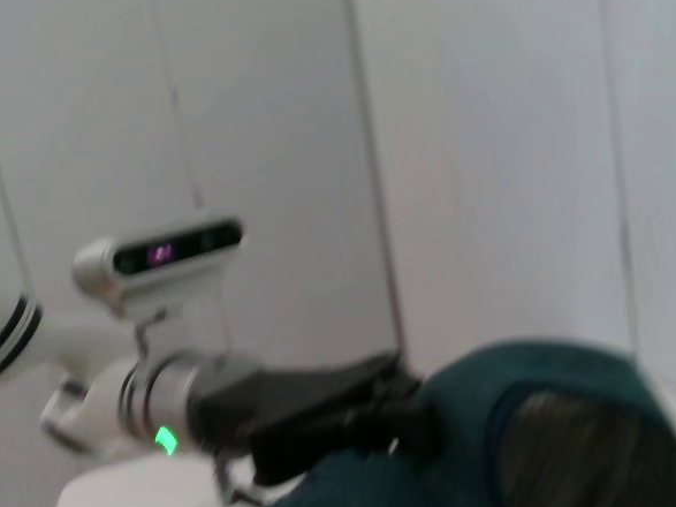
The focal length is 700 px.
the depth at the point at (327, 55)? Approximately 1.35 m.
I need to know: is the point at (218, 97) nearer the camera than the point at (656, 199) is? No
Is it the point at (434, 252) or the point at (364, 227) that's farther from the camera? The point at (364, 227) is the farther one.
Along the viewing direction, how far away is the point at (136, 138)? Roughly 1.34 m from the viewpoint.
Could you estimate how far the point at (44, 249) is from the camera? Looks like 1.35 m.
